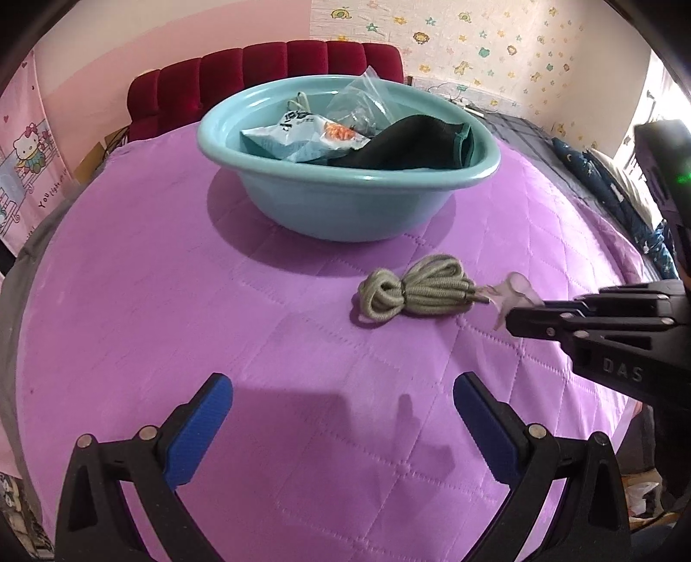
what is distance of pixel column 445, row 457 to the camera 5.6 inches.
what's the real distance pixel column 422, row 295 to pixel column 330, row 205 3.5 inches.
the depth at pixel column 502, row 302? 5.8 inches.
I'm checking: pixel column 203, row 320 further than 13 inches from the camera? No.
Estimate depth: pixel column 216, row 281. 7.8 inches.
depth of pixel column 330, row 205 6.2 inches.
